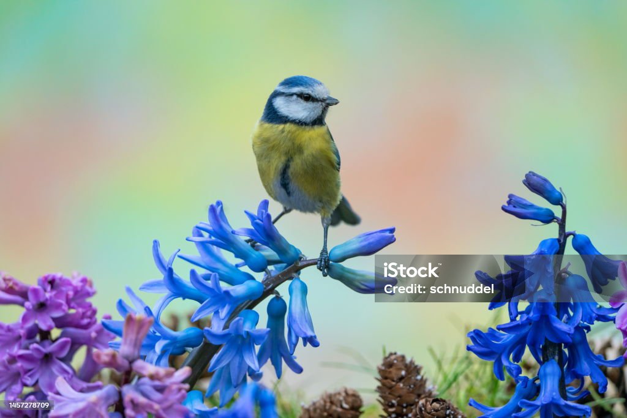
**For this image, determine the depth of the hyacinth stem at x=557, y=267. Answer in centimetres. Leave out the unit.**
46.7

**Am I right that the surface at x=302, y=138 is closer to the camera than the surface at x=488, y=286, or not?**
No

**Is the surface at x=587, y=288 less than 100 centimetres out from the lens?**
Yes

**Let me check the distance from the hyacinth stem at x=557, y=267 to the hyacinth bud at x=363, y=245. Answer in centimetres. Leave out the unit.**
8.8

